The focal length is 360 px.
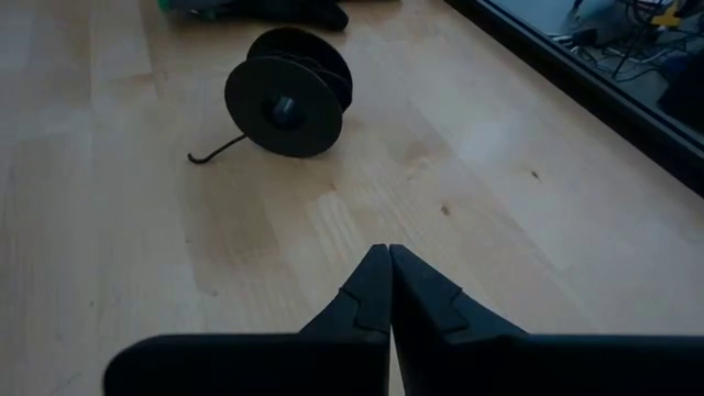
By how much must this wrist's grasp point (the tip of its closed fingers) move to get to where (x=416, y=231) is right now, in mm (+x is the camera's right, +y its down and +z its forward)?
(23, -1, 86)

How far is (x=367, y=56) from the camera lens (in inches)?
12.23

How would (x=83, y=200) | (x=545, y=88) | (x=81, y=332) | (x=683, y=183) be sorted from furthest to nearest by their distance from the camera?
1. (x=545, y=88)
2. (x=683, y=183)
3. (x=83, y=200)
4. (x=81, y=332)

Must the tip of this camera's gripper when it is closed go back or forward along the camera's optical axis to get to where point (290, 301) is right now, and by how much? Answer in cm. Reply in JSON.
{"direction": "forward", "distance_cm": 5.8}

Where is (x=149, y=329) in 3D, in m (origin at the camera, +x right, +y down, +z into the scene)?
(-0.092, 0.057, 0.157)

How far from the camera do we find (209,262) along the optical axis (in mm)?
179

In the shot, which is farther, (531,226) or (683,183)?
(683,183)

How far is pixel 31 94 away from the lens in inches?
10.05

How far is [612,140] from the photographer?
25.3 cm

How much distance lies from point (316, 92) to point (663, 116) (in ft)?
0.801

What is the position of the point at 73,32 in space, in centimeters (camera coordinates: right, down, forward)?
(-24.7, -14.7, 30.9)

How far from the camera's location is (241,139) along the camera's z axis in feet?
0.772

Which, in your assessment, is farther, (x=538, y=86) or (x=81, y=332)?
(x=538, y=86)

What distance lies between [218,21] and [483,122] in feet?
0.852

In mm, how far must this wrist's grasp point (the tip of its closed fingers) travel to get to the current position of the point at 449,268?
83

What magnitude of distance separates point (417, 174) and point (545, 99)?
0.142 meters

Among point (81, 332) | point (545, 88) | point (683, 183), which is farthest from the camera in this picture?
point (545, 88)

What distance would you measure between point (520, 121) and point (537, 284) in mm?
135

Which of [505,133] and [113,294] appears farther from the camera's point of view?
[505,133]

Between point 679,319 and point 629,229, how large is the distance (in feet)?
0.171

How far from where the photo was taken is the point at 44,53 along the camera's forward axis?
0.942 ft

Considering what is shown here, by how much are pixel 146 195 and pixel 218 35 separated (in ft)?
0.606

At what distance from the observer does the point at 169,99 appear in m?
0.259

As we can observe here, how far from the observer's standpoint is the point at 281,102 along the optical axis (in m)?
0.204

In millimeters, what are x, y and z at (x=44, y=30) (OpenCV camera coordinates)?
(-271, -148, 308)

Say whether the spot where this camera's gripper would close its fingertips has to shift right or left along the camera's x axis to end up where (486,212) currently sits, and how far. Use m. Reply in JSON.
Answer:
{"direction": "right", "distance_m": 0.065}

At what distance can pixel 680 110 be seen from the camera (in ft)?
5.144
